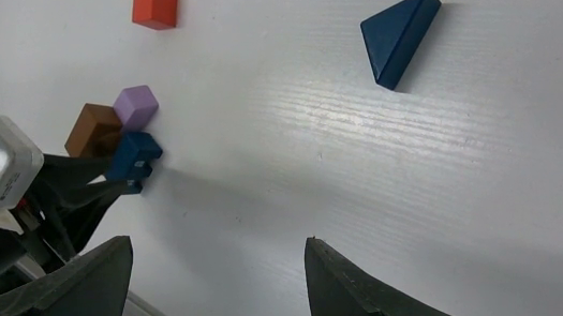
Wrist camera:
Were both items moved onto the same ray from the camera without changing their distances, which would be the occluder, the red cube @ <156, 6> or the dark blue triangular block @ <400, 35>?
Answer: the dark blue triangular block
Tap the red cube @ <156, 6> on its side nearest the dark blue triangular block @ <400, 35>. Does it scoot right or left as the camera sees it?
Answer: left
Suppose the image is mirrored so that its top and bottom trade places. Is the dark blue triangular block @ <400, 35> then on the left or right side?
Answer: right
Relative to the dark blue triangular block @ <400, 35>, does the red cube @ <156, 6> belong to the background or the foreground of the shot?
Answer: the background
